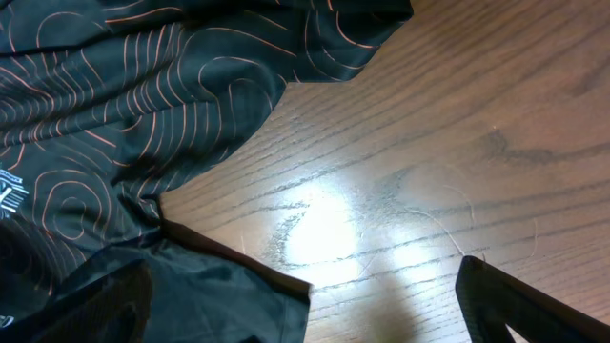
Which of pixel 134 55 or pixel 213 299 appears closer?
pixel 134 55

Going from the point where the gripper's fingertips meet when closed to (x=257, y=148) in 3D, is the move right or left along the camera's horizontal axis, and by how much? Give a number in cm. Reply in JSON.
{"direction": "left", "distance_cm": 3.0}

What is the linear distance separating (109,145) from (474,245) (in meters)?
0.270

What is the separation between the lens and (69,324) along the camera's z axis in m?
0.065

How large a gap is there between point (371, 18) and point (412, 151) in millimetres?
84

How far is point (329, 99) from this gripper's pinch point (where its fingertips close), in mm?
127

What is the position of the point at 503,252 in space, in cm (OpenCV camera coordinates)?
(13.9, 5.7, 21.2)

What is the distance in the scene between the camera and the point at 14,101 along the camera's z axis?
0.222 metres

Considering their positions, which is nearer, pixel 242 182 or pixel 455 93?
pixel 455 93

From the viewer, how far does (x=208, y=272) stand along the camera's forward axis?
252 millimetres

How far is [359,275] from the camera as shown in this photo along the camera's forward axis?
0.234 meters

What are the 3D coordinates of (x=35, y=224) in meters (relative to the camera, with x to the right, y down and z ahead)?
(-0.226, 0.046, 0.260)

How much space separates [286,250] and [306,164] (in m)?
0.071

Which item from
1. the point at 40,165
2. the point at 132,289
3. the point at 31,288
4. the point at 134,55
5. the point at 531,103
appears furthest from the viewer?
the point at 31,288

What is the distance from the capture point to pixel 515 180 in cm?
19.4

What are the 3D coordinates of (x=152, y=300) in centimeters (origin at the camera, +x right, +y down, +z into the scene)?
(-13.1, 11.5, 27.0)

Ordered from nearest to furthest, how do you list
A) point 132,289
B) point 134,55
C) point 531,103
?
1. point 132,289
2. point 531,103
3. point 134,55

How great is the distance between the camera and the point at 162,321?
0.275m

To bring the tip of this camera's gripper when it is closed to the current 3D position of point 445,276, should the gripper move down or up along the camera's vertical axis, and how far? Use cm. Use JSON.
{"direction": "down", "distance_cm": 4.3}

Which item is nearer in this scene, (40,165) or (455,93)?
(455,93)

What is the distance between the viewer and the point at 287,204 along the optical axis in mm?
222

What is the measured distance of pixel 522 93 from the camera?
0.580ft

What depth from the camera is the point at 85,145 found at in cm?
22.7

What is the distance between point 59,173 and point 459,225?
11.84 inches

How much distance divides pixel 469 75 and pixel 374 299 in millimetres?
173

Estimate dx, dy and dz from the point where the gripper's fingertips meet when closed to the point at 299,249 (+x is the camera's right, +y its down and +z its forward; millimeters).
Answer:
(-2, 25, 139)

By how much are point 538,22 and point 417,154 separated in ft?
0.307
